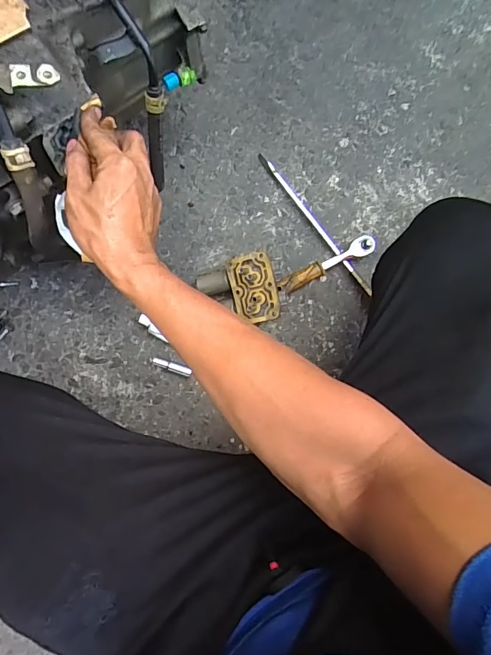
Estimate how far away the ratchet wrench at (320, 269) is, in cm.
69.1
